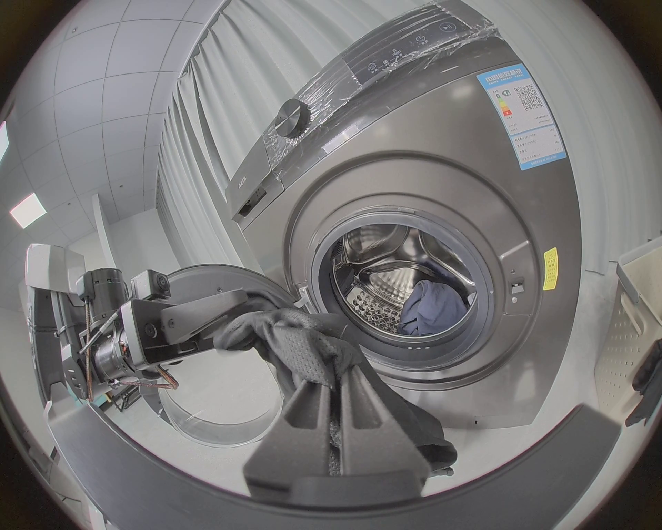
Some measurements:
1. If I'm looking through this camera, how far away is the drum located at <373, 276>, in cm?
Approx. 64.1 cm.
2. need distance the drum located at <373, 276> to the blue garment located at <435, 307>
(in cm)
Approx. 26.9 cm.
3. Which is at a greater distance from the camera, the surface at <412, 282> or the surface at <227, 387>?
The surface at <412, 282>.
4. What distance separates the surface at <412, 282> from the surface at <227, 387>, in cm?
Approx. 59.3 cm.
5. what's the gap in depth from the surface at <387, 172> to the blue garment located at <435, 307>
(in cm)
Approx. 19.9 cm.
6. the depth at the surface at <198, 406>, in cm?
Approx. 27.3 cm.
7. Let me know the depth of the surface at <433, 245>. (in cm)
Approx. 46.1 cm.
8. In this photo, does the surface at <210, 280> lie less than 20 cm from the point the shot was taken from? Reply YES or NO.
NO.
